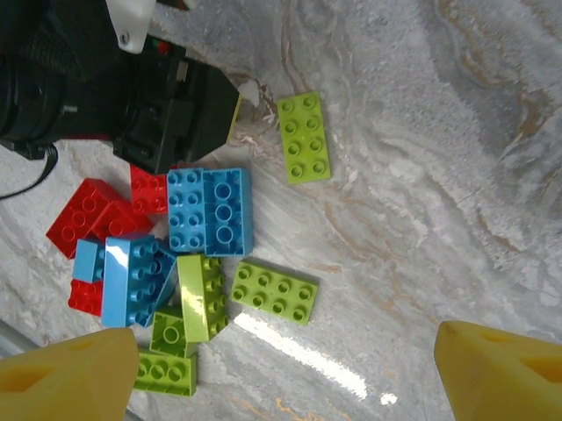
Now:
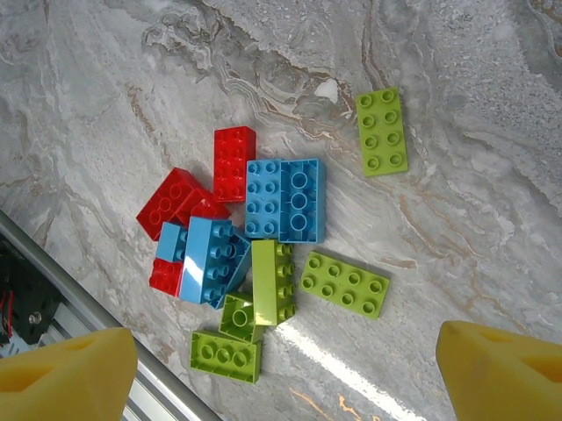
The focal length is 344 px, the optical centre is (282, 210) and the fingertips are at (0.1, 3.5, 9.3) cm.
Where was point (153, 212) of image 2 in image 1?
[65, 228]
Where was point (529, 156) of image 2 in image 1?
[440, 162]
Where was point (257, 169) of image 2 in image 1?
[178, 180]
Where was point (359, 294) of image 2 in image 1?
[289, 301]
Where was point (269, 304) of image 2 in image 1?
[199, 320]
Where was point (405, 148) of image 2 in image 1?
[327, 154]
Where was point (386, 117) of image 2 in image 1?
[308, 124]
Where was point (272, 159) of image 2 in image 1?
[194, 168]
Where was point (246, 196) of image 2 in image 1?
[168, 209]
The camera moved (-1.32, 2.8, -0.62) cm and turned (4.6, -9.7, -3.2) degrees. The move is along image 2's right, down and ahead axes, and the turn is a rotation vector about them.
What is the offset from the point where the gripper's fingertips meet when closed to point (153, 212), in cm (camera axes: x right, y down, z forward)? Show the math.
Same point in image 1: (65, 228)
Lens distortion: small
Corrected for the turn = (65, 228) rotated by (-4.6, 9.7, 3.2) degrees = (137, 244)
Parallax in y = 244 − 212 = 32 px
Pixels from centre = 244 − 210 = 34 px
Depth = (focal length × move down − pixels from centre × move ahead) ÷ parallax = (344 × 2.8 − 34 × (-0.62)) ÷ 32 = (963.2 − (-21.08)) ÷ 32 = 984.28 ÷ 32 = 30.8 cm
Right of the camera = (x − centre x) × depth ÷ focal length = (153 − 282) × 30.8 ÷ 344 = -11.6 cm
Down from the camera = (y − centre y) × depth ÷ focal length = (212 − 210) × 30.8 ÷ 344 = 0.2 cm
From the fingertips = (right, down, depth) − fingertips = (-11.6, 0.2, 30.8) − (0.1, 3.5, 9.3) = (-11.7, -3.3, 21.5) cm
Between the fingers? no
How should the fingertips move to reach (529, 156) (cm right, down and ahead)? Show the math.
Same point in image 1: (440, 162)
Lens distortion: small
Corrected for the turn = (440, 162) rotated by (-4.6, 9.7, 3.2) degrees = (518, 198)
Parallax in y = 198 − 156 = 42 px
Pixels from centre = 198 − 210 = -12 px
Depth = (focal length × move down − pixels from centre × move ahead) ÷ parallax = (344 × 2.8 − (-12) × (-0.62)) ÷ 42 = (963.2 − 7.44) ÷ 42 = 955.76 ÷ 42 = 22.8 cm
Right of the camera ≈ 16.6 cm
Down from the camera ≈ -3.7 cm
From the fingertips = (right, down, depth) − fingertips = (16.6, -3.7, 22.8) − (0.1, 3.5, 9.3) = (16.5, -7.2, 13.5) cm
Between the fingers? no
